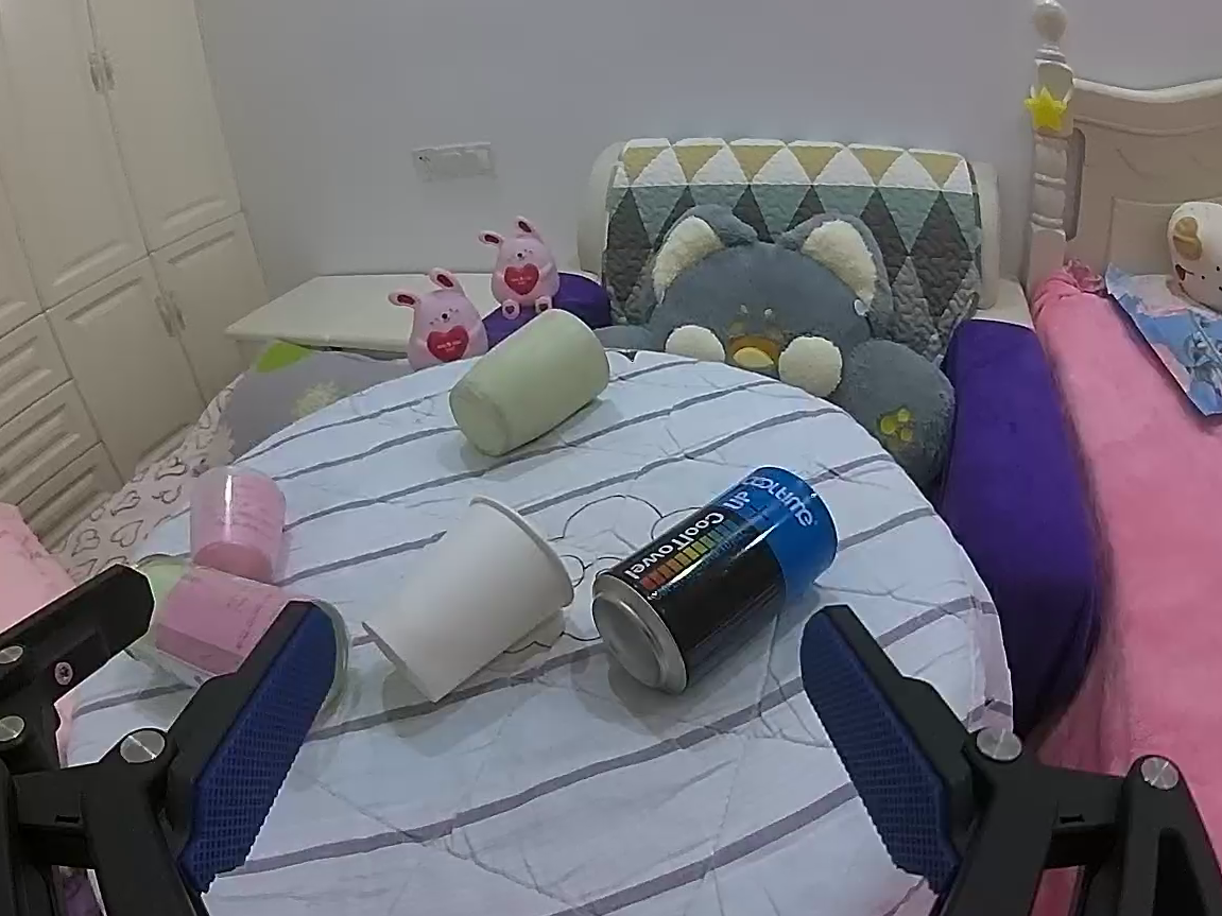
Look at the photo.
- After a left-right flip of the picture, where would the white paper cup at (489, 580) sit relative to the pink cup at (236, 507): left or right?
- left
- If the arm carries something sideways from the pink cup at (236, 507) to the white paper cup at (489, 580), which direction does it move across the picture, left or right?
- right
